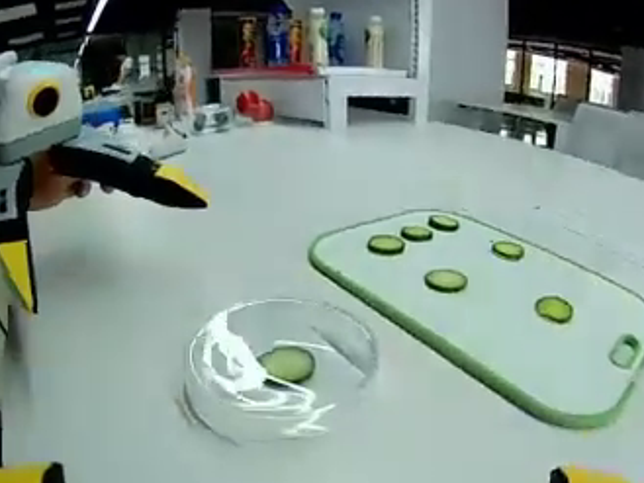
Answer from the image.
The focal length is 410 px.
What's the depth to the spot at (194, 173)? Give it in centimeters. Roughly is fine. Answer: Approximately 66cm.
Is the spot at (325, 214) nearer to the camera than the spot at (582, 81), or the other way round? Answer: I'd say the spot at (325, 214).
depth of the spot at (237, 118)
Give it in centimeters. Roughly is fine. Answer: The depth is 117cm.
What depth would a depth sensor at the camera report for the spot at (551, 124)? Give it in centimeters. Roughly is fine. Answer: 214cm from the camera.
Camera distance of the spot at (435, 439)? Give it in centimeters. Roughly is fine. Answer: It's roughly 18cm from the lens.
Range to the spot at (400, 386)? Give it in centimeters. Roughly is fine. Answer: I'd say 22cm.
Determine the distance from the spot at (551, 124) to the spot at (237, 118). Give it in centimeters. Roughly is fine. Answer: I get 192cm.
